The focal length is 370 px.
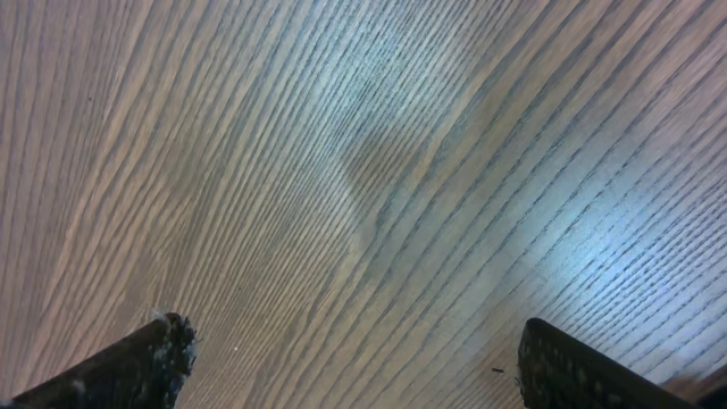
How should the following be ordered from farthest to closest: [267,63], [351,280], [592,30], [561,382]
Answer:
[351,280], [267,63], [592,30], [561,382]

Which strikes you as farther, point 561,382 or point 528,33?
point 528,33

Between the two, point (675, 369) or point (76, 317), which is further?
point (76, 317)

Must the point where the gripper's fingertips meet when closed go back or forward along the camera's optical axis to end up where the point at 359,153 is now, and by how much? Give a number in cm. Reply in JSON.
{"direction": "forward", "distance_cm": 9.8}

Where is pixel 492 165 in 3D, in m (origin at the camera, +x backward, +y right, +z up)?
(-0.181, 0.065, 0.019)

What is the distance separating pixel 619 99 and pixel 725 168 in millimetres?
56

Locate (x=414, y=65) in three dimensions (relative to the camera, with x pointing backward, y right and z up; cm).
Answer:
(-17.4, 2.6, 6.5)

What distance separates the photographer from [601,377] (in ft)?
0.214

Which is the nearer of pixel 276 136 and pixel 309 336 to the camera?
pixel 276 136

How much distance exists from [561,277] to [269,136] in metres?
0.172

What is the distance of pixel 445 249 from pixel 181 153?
161 mm

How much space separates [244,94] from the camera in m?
0.196

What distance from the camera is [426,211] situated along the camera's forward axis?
7.71 inches

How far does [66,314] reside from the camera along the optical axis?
27.9cm

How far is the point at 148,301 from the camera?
0.257 metres

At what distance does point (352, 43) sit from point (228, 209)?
118 millimetres

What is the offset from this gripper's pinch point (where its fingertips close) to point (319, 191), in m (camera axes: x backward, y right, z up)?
(-0.110, -0.022, 0.041)

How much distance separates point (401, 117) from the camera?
18.3 cm

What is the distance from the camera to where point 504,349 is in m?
0.212

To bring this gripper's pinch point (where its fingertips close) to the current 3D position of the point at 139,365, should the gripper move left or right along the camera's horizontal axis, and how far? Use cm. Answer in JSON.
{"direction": "left", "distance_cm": 4.3}

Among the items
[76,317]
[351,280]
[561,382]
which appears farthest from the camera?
[76,317]

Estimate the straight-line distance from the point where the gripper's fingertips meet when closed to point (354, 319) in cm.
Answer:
13.7

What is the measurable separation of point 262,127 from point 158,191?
8.4cm

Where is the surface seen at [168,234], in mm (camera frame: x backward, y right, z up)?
(-235, -123, -20)

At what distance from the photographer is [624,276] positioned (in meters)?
0.185

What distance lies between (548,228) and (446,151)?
0.212 ft

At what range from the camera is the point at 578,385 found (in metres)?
0.071
